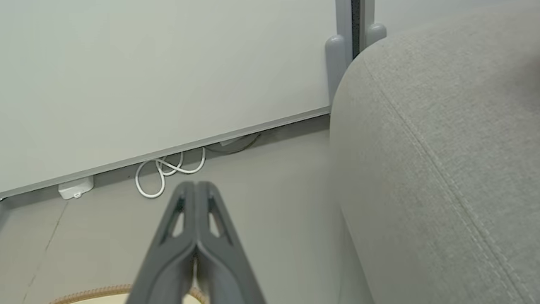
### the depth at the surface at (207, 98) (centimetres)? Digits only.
76.1

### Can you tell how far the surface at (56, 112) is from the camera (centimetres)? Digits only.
70.0

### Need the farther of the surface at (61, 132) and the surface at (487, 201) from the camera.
surface at (61, 132)

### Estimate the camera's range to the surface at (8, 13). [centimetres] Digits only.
56.6

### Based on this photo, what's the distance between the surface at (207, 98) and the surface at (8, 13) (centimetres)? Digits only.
41.9

